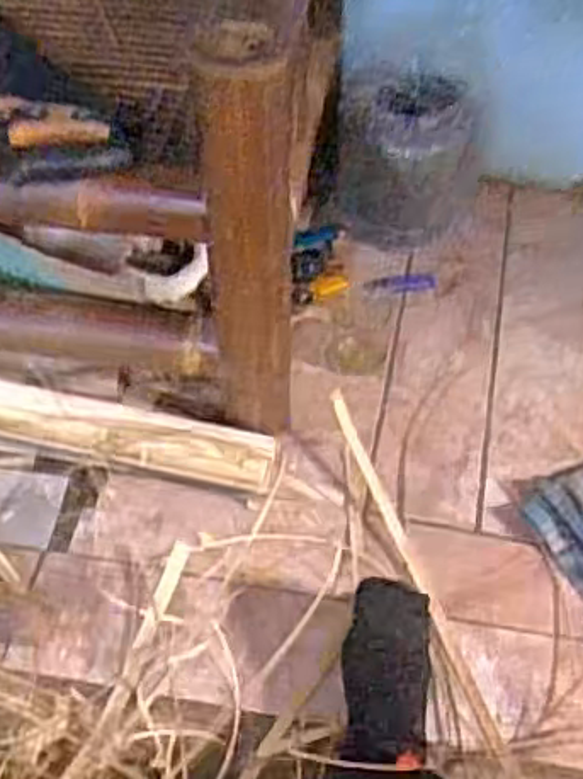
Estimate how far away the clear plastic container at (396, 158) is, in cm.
124.1
